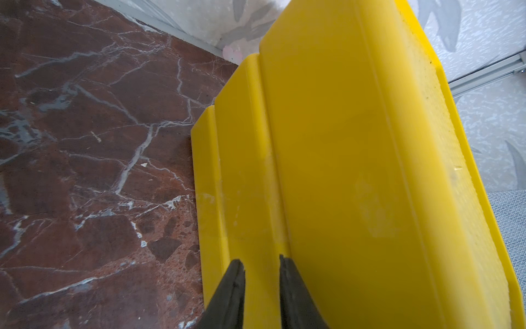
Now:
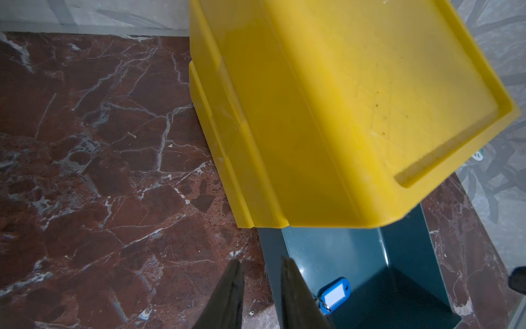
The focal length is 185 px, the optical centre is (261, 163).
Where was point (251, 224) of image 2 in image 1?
hidden
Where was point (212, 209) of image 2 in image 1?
[173, 260]
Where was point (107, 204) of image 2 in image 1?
[17, 227]
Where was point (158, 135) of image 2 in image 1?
[132, 146]
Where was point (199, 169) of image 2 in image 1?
[171, 203]
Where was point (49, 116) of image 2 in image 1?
out of view
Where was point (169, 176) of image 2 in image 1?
[130, 204]
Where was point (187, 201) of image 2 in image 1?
[144, 244]
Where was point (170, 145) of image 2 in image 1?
[143, 164]
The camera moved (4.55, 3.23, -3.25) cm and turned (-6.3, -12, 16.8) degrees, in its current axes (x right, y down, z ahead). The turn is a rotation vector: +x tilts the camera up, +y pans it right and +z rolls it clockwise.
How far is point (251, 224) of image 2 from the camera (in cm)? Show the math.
Same point in image 1: hidden, so can't triangulate
Depth by eye: about 19.3 cm
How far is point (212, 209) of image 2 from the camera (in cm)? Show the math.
Same point in image 1: (173, 260)
Lens distortion: small, but non-square pixels can throw off triangulation
Depth by eye: about 25.8 cm
